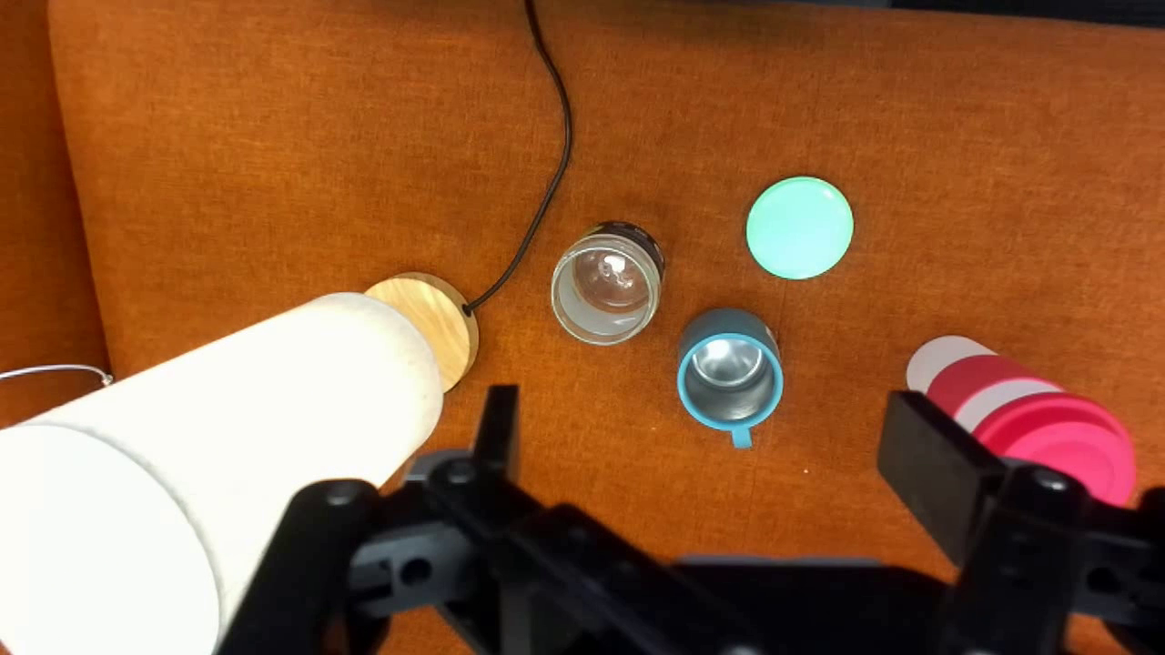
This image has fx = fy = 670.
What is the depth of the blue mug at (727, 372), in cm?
56.2
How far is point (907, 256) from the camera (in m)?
0.562
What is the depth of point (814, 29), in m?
0.540
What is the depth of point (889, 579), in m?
0.094
